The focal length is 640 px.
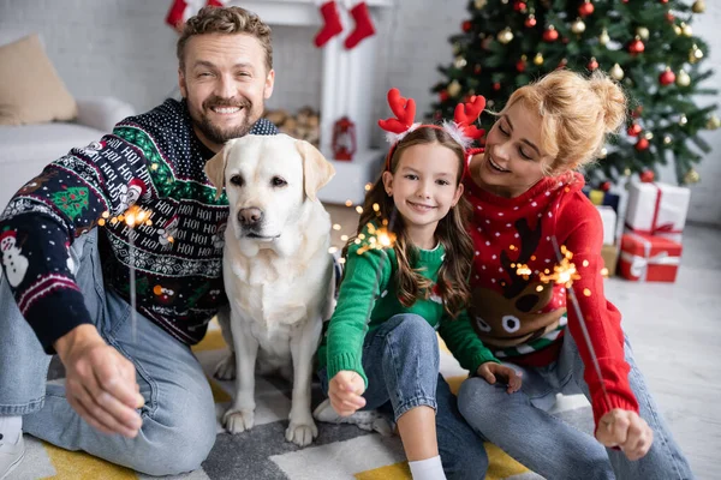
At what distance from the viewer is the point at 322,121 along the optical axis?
4004 mm

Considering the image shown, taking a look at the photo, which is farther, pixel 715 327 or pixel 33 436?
pixel 715 327

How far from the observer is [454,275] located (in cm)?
157

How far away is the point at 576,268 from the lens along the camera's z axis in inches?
56.2

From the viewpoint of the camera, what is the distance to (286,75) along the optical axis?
4402mm

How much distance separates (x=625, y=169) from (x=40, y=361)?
2.69 metres

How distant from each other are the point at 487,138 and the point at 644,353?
1123mm

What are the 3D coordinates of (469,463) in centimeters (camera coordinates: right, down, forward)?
(24, 50, 142)

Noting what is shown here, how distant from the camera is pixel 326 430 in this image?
1.63 meters

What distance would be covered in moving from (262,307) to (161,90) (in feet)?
11.9

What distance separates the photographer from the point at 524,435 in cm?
142

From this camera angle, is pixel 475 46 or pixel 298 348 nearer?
pixel 298 348

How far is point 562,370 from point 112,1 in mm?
4191

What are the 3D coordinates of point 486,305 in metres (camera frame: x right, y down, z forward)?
(0.32, 0.17, 1.66)

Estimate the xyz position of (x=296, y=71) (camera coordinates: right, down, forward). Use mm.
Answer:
(-438, -1150, 4383)

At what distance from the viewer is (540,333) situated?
5.35ft

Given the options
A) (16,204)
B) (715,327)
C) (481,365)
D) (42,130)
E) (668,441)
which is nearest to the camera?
(16,204)

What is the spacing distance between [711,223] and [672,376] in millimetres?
2355

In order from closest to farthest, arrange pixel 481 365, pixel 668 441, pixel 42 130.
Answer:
1. pixel 668 441
2. pixel 481 365
3. pixel 42 130

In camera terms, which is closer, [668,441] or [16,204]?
[16,204]

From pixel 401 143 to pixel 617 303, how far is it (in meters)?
1.59

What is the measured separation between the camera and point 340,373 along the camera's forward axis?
1.25 m

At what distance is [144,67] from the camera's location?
4.64 metres
